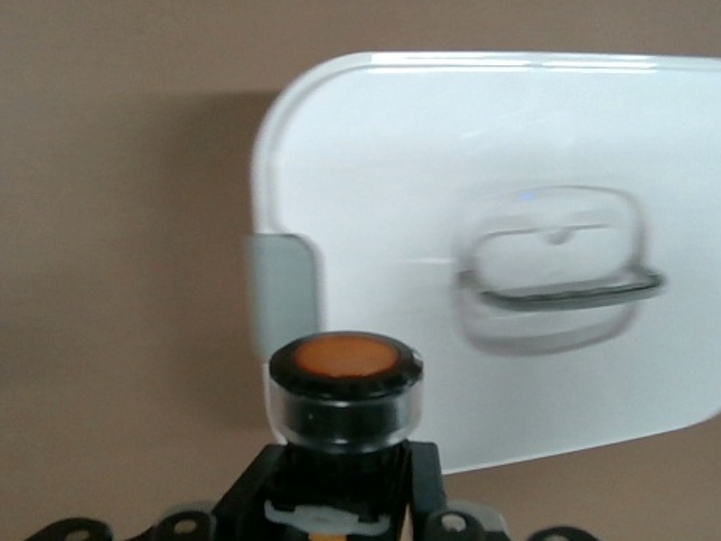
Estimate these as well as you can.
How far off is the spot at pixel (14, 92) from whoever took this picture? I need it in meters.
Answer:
0.393
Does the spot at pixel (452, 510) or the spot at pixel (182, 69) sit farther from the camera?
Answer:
spot at pixel (182, 69)
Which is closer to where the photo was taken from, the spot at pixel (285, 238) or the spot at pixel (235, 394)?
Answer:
spot at pixel (285, 238)
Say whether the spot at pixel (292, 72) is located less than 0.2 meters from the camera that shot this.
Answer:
no
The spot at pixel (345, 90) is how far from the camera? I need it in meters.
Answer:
0.291
